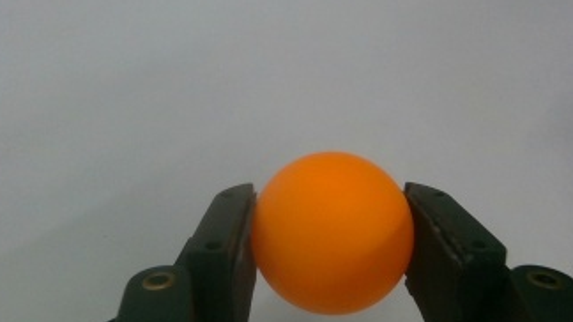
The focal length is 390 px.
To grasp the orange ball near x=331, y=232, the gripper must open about 0.04 meters.
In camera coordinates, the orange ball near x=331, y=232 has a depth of 0.08 meters.
